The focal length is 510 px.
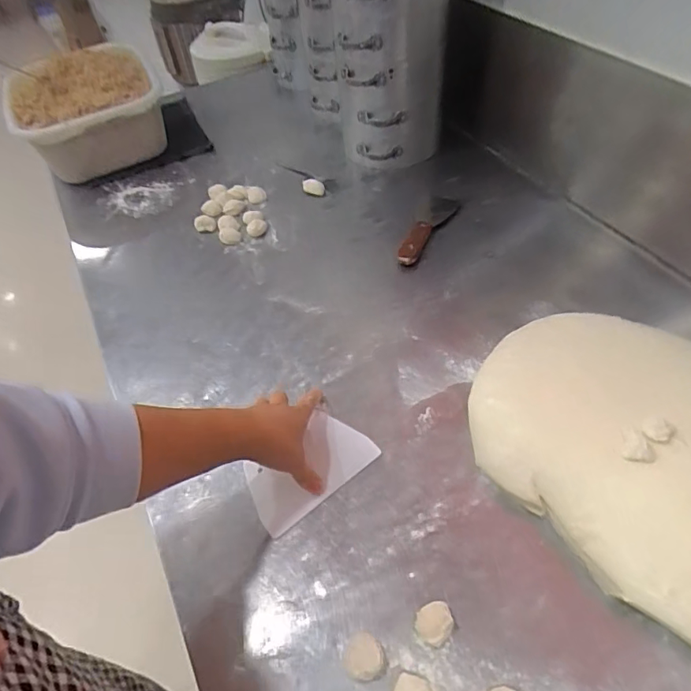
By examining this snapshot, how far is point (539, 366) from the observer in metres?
0.603

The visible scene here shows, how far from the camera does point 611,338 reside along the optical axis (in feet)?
2.043

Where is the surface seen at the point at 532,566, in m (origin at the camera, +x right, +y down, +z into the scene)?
(0.184, 0.217, 0.498)

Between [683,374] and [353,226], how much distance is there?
54.2 centimetres

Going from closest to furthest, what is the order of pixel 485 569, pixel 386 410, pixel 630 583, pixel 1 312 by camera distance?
pixel 630 583
pixel 485 569
pixel 386 410
pixel 1 312

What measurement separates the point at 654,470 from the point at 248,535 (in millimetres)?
412

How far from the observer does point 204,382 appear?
681 mm

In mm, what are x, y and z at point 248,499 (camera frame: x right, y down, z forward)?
(-108, 171, 562)

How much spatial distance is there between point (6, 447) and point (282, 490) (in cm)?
31.3

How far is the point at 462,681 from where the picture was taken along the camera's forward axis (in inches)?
17.48

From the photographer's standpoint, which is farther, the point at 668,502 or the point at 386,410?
the point at 386,410

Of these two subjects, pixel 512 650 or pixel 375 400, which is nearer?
pixel 512 650

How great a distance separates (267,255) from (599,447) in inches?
21.79

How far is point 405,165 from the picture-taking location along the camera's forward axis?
3.228ft

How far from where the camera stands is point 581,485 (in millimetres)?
496

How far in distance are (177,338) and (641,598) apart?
0.614 metres

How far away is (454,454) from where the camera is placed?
1.900 ft

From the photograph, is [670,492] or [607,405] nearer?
[670,492]

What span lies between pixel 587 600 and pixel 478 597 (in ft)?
0.329

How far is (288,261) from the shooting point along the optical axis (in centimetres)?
82.8

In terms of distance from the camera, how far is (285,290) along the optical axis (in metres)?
0.779

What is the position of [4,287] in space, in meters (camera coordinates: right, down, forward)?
(-0.714, -0.121, 1.063)

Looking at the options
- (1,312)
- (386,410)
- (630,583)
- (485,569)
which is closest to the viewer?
(630,583)
